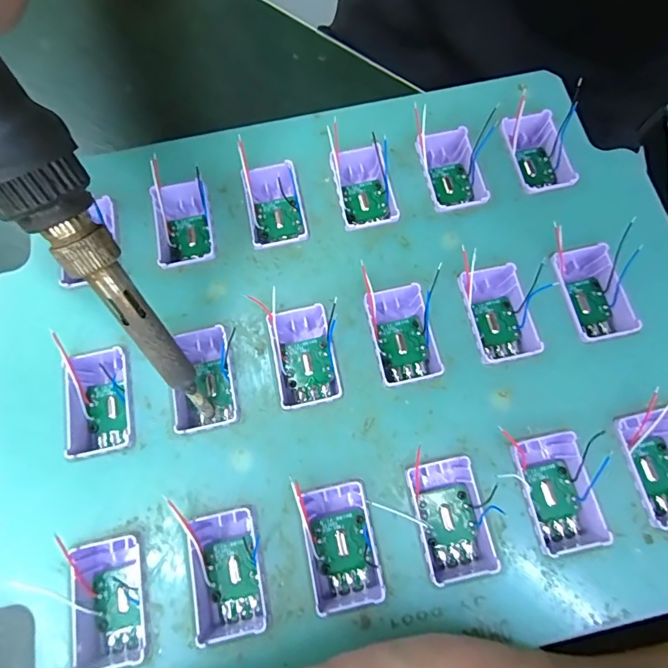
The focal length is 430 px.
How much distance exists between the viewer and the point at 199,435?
0.131 m

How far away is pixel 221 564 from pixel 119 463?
0.042m

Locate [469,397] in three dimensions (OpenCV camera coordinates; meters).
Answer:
(0.042, 0.019, 0.129)

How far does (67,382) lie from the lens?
0.138 meters

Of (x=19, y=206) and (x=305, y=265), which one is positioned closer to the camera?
(x=19, y=206)

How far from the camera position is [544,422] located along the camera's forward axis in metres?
0.125

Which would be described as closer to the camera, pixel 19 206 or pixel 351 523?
pixel 19 206

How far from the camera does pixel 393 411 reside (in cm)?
12.9

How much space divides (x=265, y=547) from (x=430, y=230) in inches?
4.36

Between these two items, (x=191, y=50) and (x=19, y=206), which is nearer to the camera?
(x=19, y=206)

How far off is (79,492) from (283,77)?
7.40 inches

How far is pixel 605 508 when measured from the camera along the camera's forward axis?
0.117 m

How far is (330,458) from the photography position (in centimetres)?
12.7

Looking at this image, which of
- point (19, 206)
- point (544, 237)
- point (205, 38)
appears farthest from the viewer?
point (205, 38)

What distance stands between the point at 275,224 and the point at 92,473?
0.322ft

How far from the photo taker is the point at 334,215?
14.8cm

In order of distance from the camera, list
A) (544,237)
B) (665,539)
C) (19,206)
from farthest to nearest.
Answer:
1. (544,237)
2. (665,539)
3. (19,206)

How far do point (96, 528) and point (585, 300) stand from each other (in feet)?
0.549

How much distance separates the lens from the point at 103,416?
0.468 feet

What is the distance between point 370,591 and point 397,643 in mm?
21

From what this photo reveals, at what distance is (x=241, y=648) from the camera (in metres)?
0.116

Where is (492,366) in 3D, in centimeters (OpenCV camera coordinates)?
(5.0, 1.0, 13.1)

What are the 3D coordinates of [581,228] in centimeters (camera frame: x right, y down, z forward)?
(8.4, -3.6, 14.0)
